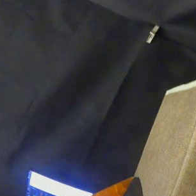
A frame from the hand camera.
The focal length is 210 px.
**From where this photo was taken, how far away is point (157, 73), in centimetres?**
104.4 cm

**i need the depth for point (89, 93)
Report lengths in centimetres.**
108.9 cm

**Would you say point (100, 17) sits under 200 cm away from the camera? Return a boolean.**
true

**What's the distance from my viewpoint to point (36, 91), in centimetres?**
112.9 cm

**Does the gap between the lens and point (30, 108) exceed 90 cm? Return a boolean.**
true

